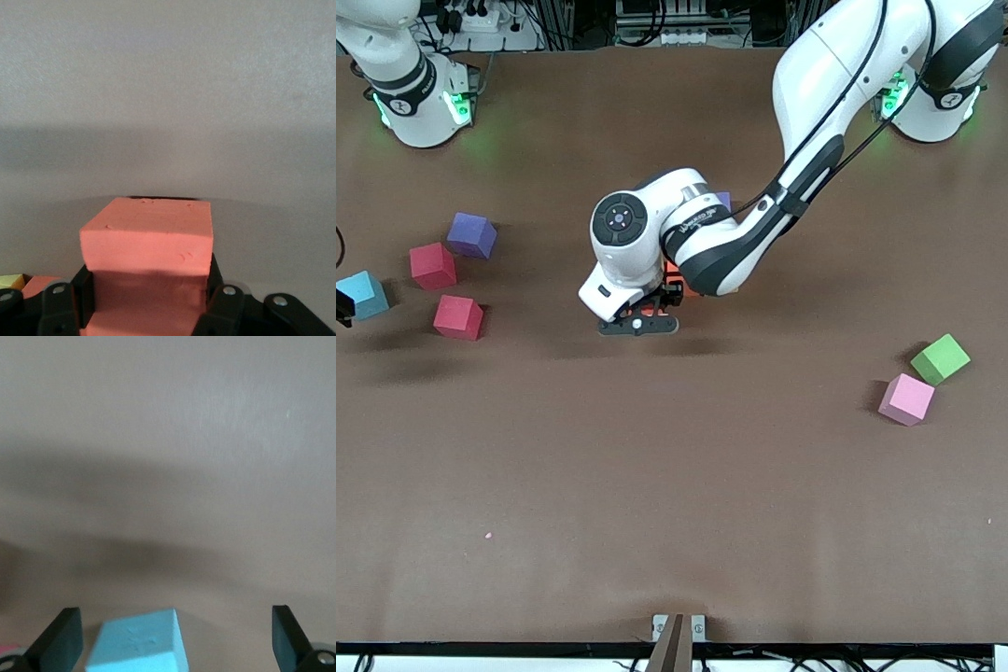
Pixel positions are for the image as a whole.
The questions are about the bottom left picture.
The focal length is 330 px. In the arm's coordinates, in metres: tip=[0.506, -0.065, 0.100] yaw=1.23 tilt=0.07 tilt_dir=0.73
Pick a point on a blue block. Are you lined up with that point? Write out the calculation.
Blue block: pixel (137, 654)
Where the gripper would land: (177, 546)
Error right in the image ≈ -0.029 m
Error up in the image ≈ -0.060 m
Image right, in the arm's axes = (cos(yaw), sin(yaw)) = (cos(1.23), sin(1.23)) = (0.334, 0.942)
Image up, in the arm's axes = (-sin(yaw), cos(yaw)) = (-0.942, 0.334)
Move = error right × image right + error up × image up = -0.029 × (0.334, 0.942) + (-0.060) × (-0.942, 0.334) = (0.047, -0.047) m
Target = tip + move = (0.506, -0.065) + (0.047, -0.047) = (0.553, -0.112) m
Length of the move = √(0.047² + (-0.047)²) = 0.066 m
Lined up (within 0.02 m)? 0.066 ≥ 0.02, so no
